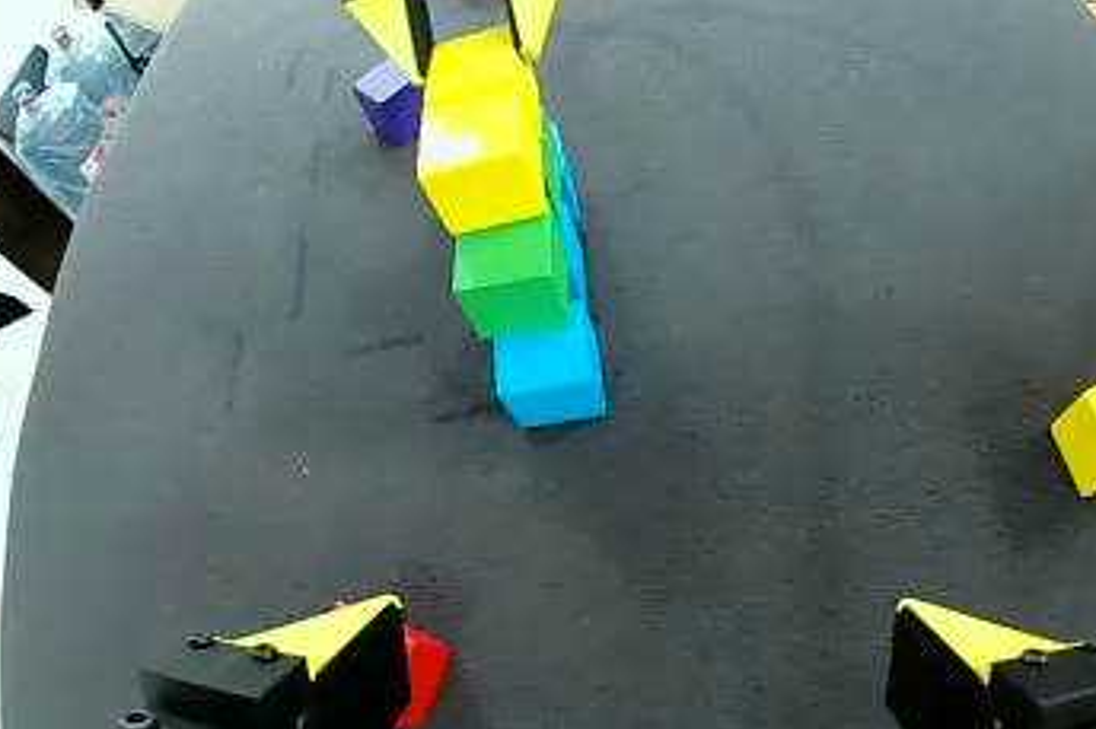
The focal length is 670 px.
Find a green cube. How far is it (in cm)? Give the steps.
Position in the image: (511, 284)
Endpoints: (454, 292), (565, 264)
Apparent span = sqrt((565 - 454)**2 + (292 - 264)**2) = 114 px
Real span ~ 3.3 cm
Depth = focal length * real span / apparent span = 670 * 3.3 / 114 = 19.4 cm
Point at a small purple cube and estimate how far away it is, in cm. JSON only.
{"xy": [393, 97], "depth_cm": 28.2}
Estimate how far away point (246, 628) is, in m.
0.205
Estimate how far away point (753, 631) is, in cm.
19.2
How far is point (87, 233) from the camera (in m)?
0.323
